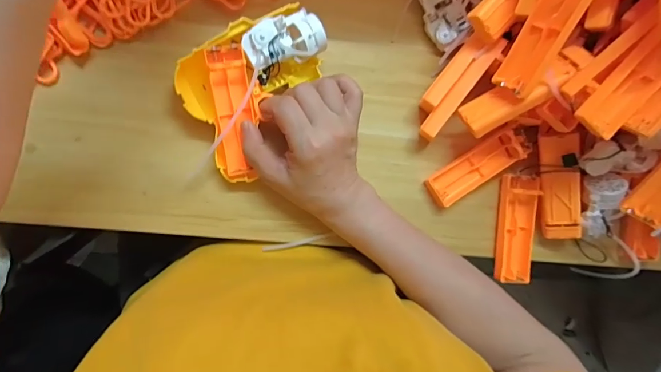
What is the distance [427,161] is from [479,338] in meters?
0.168

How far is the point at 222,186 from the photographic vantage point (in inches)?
14.44

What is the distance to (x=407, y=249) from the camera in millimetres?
363

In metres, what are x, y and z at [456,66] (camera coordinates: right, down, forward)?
(0.115, -0.113, 0.382)

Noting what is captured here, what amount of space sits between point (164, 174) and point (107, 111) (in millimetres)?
76

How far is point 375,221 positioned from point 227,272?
0.133 meters

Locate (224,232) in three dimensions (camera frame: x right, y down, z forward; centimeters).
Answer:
(-10.2, 4.4, 37.4)

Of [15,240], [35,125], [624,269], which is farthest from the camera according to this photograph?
[15,240]

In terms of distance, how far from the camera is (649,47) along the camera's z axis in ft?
1.022

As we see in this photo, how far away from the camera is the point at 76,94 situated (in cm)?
33.3

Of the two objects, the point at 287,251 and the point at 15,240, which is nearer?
the point at 287,251

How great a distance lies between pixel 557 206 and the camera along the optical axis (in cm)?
42.3

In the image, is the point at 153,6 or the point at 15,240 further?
the point at 15,240

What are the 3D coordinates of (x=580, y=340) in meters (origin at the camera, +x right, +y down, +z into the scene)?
(0.766, 0.473, 1.352)

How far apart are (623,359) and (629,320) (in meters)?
0.141

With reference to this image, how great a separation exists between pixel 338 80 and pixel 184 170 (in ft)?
0.534

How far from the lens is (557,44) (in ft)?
1.060

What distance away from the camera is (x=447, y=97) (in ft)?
1.254

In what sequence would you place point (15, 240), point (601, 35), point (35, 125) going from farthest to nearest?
point (15, 240) > point (601, 35) > point (35, 125)

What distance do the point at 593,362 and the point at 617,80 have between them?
4.425 feet

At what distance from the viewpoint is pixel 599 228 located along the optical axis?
0.439 metres

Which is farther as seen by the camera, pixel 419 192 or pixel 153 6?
pixel 419 192

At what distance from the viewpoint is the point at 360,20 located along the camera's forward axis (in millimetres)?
396
